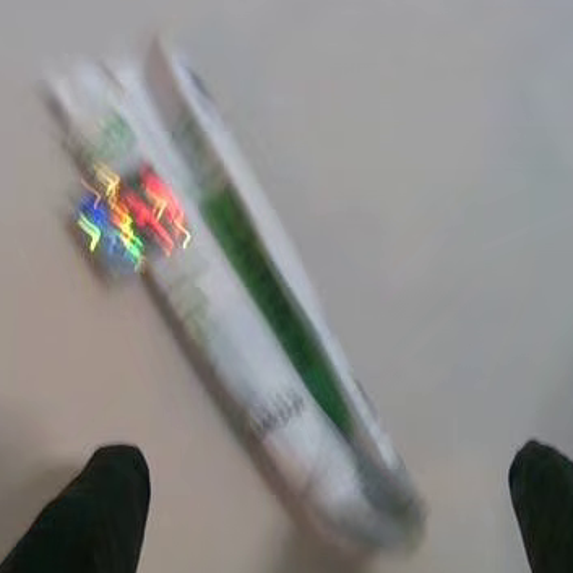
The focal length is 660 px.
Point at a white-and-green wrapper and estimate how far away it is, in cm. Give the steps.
Position in the image: (229, 284)
Opposite edges: (85, 62), (353, 550)
Apparent size = sqrt((353 - 85)^2 + (550 - 62)^2) = 557 px
Physical size: about 13.5 cm
Distance from the camera = focal length * physical size / apparent size = 660 * 13.5 / 557 = 16.0 cm
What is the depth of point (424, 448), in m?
0.151
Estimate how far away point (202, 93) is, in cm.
16.8
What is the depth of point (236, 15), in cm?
17.7
